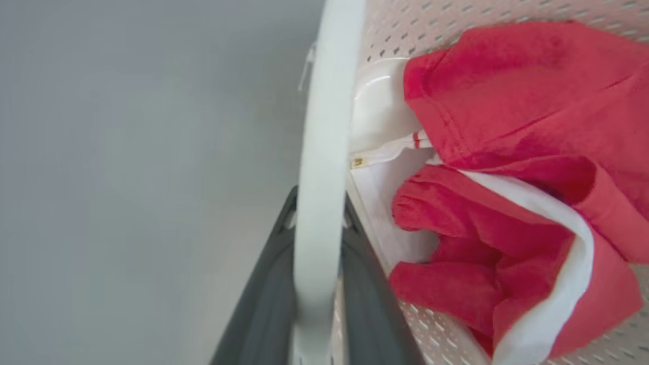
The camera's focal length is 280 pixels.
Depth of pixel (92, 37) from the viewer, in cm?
Maybe 18.2 cm.
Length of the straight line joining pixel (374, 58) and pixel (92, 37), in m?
About 0.199 m.
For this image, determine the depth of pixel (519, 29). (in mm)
148 mm from the camera.
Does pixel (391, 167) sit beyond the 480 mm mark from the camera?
no
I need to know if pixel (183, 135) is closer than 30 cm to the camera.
yes
